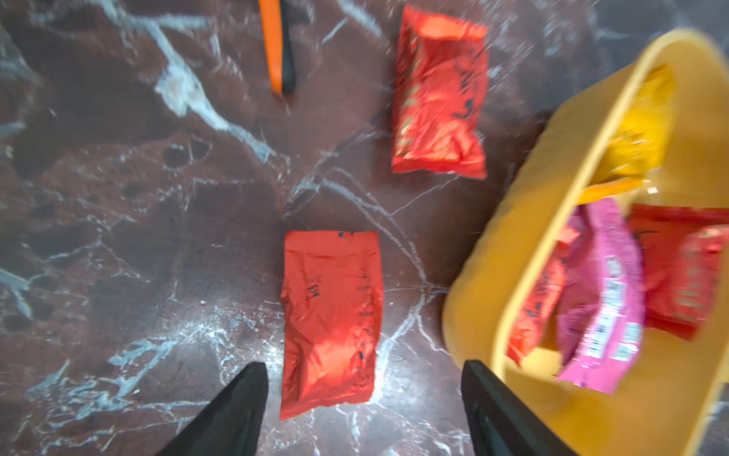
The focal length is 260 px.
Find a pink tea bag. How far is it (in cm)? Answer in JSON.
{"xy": [601, 311], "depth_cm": 16.4}
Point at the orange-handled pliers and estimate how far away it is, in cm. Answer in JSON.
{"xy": [279, 54], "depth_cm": 13.2}
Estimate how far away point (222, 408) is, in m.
0.07
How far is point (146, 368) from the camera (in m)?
0.14
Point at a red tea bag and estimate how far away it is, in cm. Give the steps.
Pixel: (332, 269)
Edge pixels: (285, 325), (380, 326)
Apparent size = sqrt((380 - 285)^2 + (326 - 325)^2) = 95 px
True size ≈ 5.1 cm
Distance = focal length * true size / apparent size = 260 * 5.1 / 95 = 14.0 cm
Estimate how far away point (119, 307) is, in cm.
13.3
